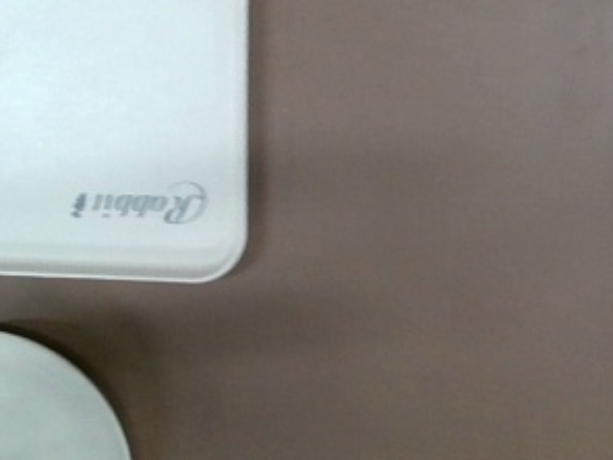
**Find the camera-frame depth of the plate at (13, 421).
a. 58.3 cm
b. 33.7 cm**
a

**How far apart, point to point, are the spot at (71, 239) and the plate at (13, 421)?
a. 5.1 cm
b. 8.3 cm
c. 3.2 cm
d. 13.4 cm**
d

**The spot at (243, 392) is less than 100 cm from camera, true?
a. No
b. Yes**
b

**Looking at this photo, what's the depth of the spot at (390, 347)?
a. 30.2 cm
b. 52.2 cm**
b

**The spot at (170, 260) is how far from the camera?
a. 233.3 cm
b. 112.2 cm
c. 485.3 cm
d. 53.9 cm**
d

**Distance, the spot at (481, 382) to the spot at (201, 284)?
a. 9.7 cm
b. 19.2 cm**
b

